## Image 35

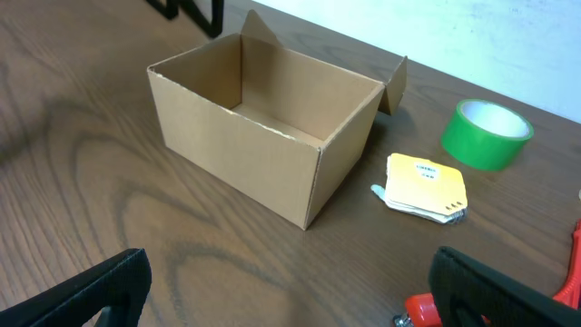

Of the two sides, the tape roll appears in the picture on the right.
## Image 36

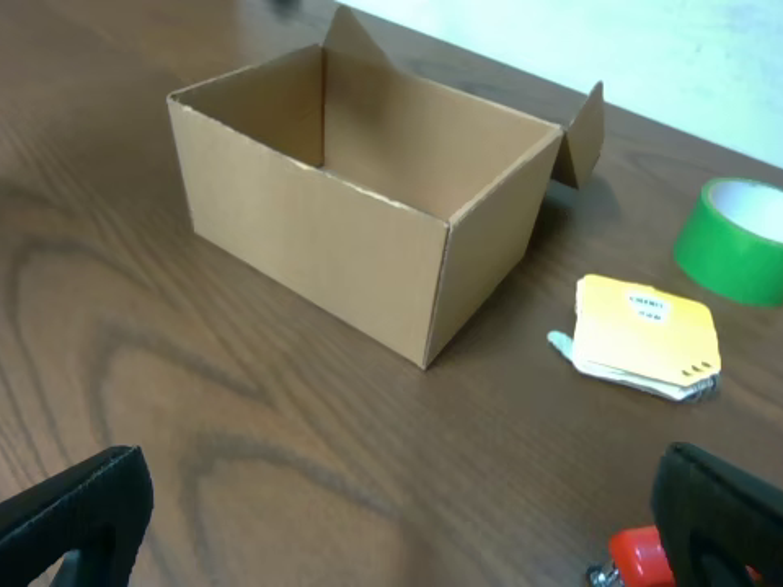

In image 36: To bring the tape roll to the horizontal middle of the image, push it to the left.
